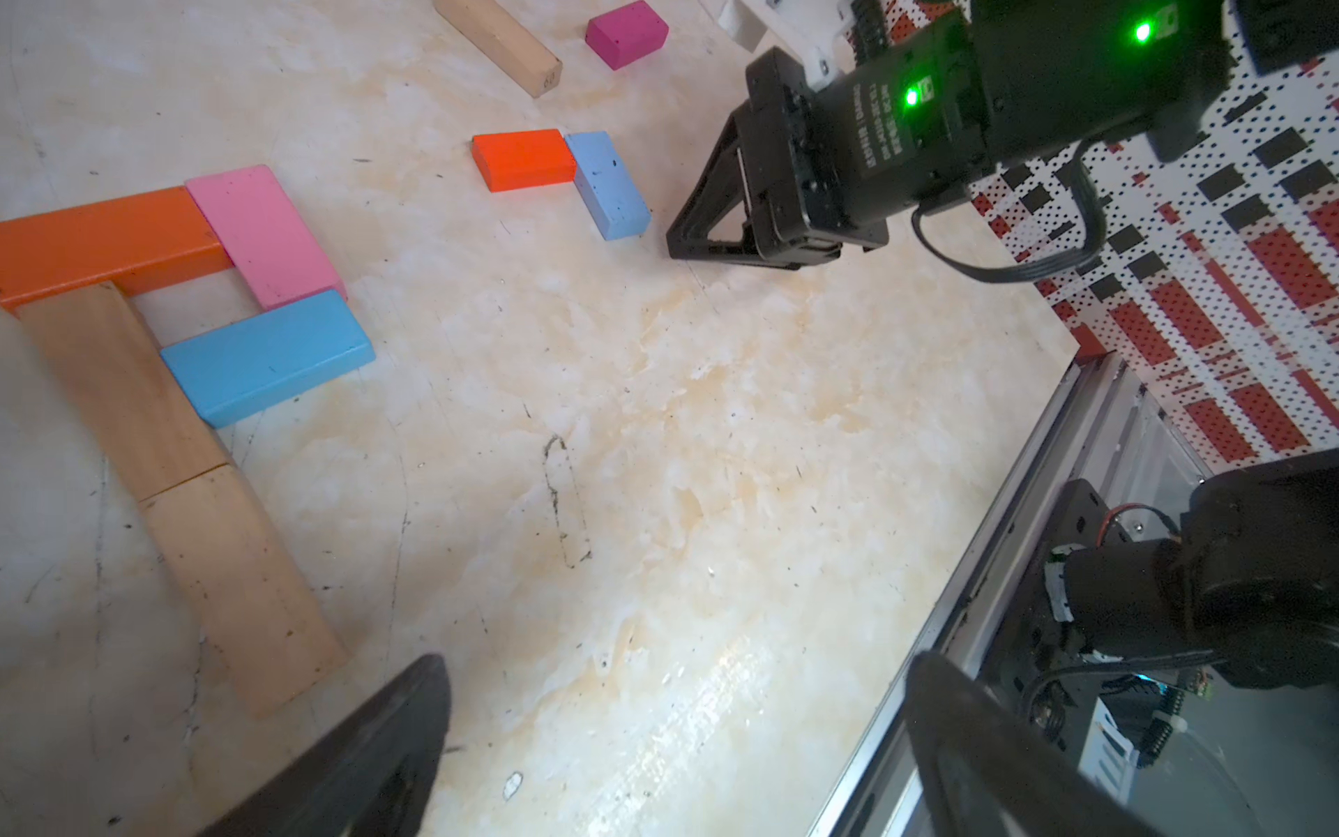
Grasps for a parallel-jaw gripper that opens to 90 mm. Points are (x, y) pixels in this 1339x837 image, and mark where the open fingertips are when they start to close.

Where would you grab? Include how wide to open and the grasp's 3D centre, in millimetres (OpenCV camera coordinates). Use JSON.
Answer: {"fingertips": [[521, 218], [522, 119]], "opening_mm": 70, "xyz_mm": [-88, -131, 266]}

